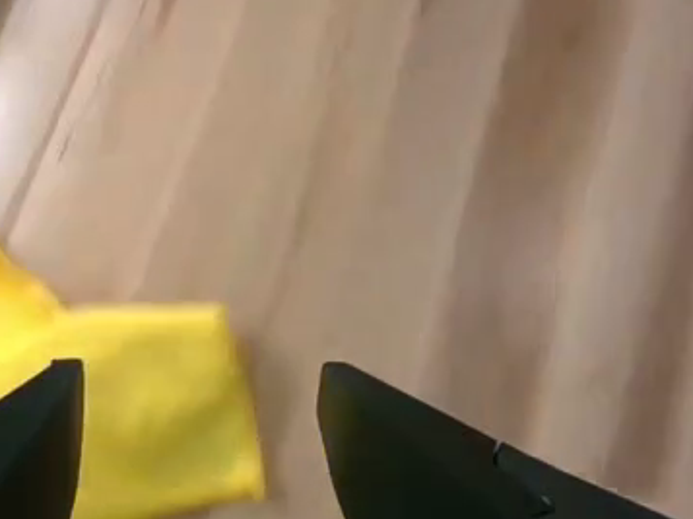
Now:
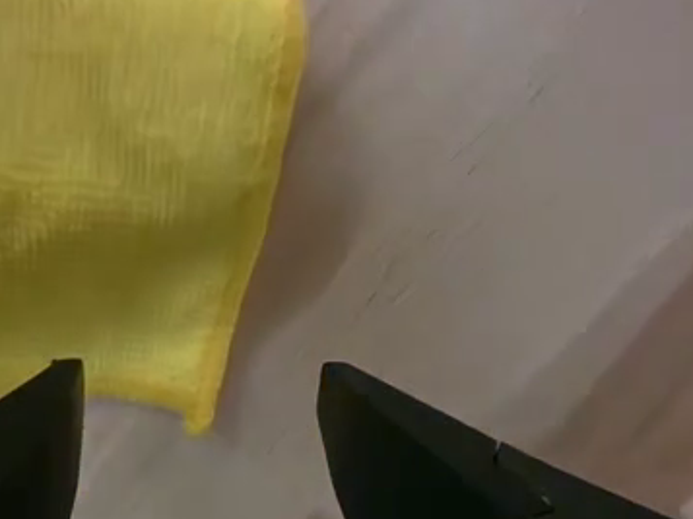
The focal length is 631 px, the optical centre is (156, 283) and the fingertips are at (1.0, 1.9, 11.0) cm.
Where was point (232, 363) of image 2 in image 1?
[265, 460]
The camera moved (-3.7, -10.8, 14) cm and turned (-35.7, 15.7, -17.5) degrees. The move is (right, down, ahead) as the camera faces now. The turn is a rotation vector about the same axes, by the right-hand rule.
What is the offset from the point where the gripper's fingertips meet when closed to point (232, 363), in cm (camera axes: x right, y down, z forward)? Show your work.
In image 1: (265, 460)
Lens distortion: small
Corrected for the turn = (265, 460) rotated by (35.7, -15.7, 17.5) degrees = (92, 55)
Shift in y = 55 − 363 = -308 px
Pixels from centre = 55 − 283 = -228 px
Depth = (focal length × move down − pixels from centre × move ahead) ÷ shift = (631 × (-10.8) − (-228) × 14) ÷ (-308) = (-6814.8 − (-3192)) ÷ (-308) = -3622.8 ÷ (-308) = 11.8 cm
Right of the camera = (x − centre x) × depth ÷ focal length = (232 − 156) × 11.8 ÷ 631 = 1.4 cm
Down from the camera = (y − centre y) × depth ÷ focal length = (363 − 283) × 11.8 ÷ 631 = 1.5 cm
Offset = (right, down, depth) − fingertips = (1.4, 1.5, 11.8) − (1.0, 1.9, 11.0) = (0.4, -0.4, 0.8) cm
Between the fingers? maybe
